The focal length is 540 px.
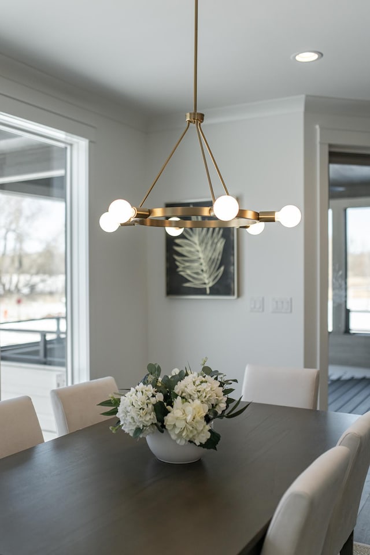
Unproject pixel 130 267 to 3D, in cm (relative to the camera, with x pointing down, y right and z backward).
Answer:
(-8, -41, -412)

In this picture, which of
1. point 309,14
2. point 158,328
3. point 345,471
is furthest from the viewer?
point 158,328

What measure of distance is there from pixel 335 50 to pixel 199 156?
1.43 metres

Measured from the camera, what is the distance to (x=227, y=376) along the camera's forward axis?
402cm

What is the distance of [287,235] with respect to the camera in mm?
3818

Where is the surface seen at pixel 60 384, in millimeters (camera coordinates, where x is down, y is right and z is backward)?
(706, -825, -3594)

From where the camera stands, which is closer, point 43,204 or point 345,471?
point 345,471

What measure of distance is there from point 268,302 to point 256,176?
2.99 feet

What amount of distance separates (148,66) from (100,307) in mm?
1612

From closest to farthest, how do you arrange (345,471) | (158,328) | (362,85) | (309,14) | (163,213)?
(345,471), (163,213), (309,14), (362,85), (158,328)

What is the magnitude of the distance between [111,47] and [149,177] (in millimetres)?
1501

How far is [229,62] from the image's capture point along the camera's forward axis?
309 centimetres

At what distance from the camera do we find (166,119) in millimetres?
4188

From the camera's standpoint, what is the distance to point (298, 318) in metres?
3.78

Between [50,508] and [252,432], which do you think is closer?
[50,508]

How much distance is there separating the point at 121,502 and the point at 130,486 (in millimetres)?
126

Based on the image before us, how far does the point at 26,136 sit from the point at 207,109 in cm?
137

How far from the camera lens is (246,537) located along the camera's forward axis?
1.35m

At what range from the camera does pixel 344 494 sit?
1.79 meters

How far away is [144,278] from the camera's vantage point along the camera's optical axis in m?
4.31

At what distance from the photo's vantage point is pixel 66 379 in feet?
11.9

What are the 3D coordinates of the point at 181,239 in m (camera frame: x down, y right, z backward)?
(-0.29, -0.02, -4.15)
